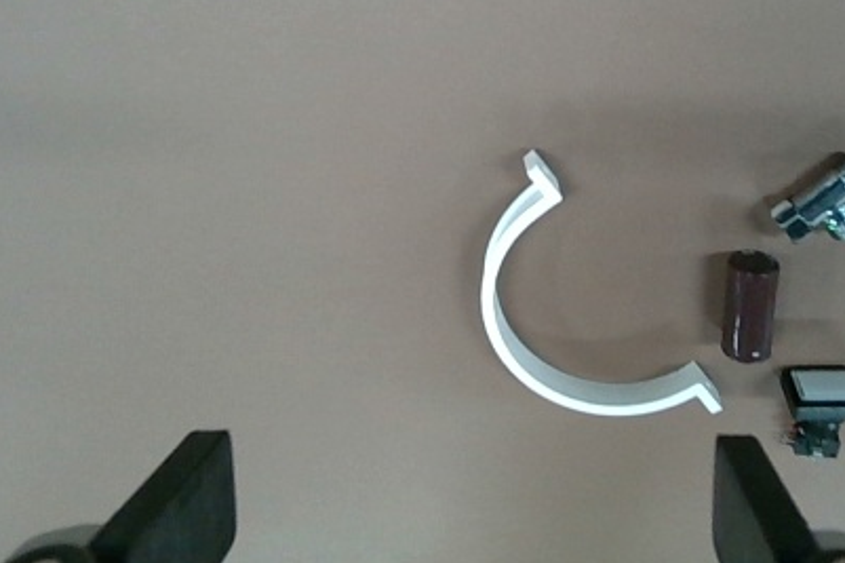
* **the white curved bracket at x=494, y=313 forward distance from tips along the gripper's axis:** 0.316 meters.
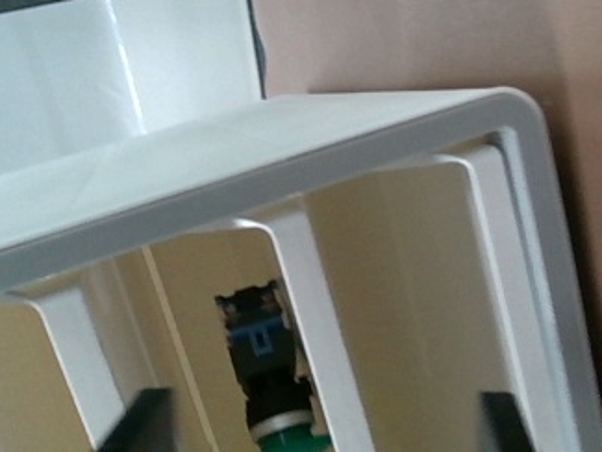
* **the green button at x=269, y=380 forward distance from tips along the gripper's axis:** 0.153 meters.
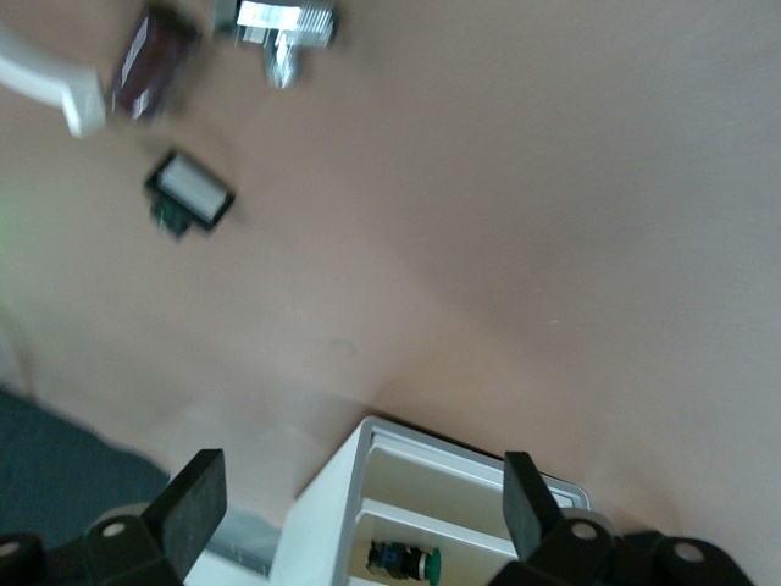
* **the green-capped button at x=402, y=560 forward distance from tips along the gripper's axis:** 0.337 meters.
